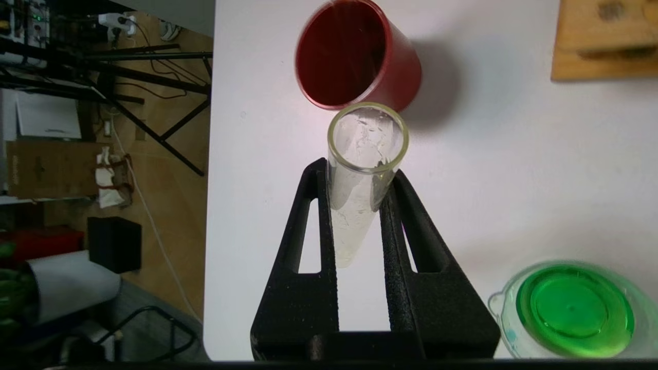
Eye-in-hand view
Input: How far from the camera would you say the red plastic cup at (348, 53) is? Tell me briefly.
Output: About 29.6 centimeters from the camera.
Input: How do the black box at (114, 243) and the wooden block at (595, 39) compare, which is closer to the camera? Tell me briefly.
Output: The wooden block is closer to the camera.
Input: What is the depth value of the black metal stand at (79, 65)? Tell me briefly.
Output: 111.5 centimeters from the camera.
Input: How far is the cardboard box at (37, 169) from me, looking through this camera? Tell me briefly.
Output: The camera is 190.0 centimeters from the cardboard box at (37, 169).
